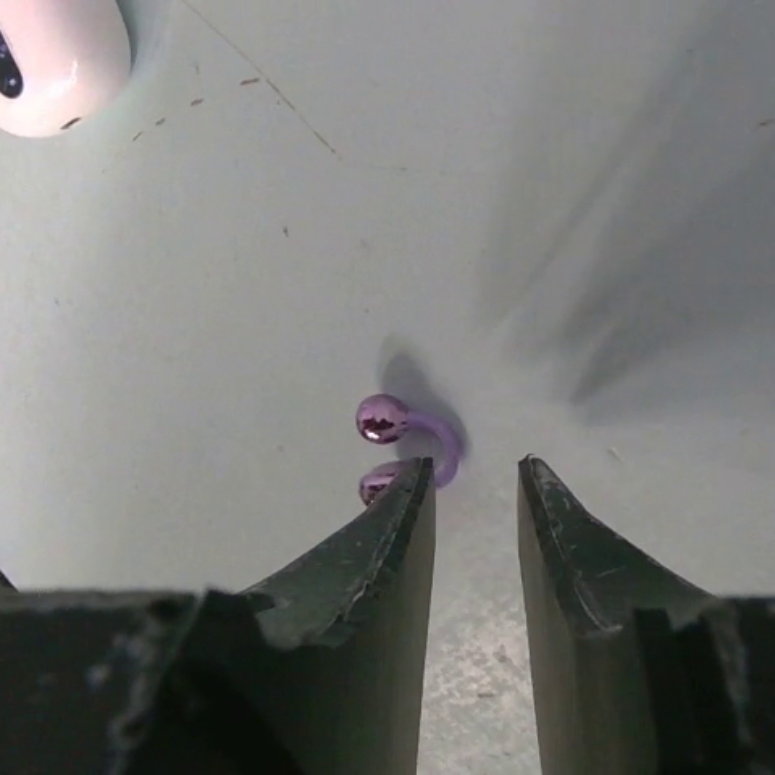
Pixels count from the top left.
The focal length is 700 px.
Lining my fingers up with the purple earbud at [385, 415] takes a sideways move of 2.3 cm to the left.
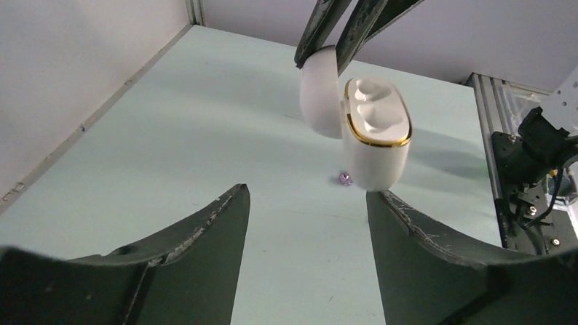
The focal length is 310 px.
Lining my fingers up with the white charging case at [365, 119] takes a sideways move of 2.2 cm to the right.
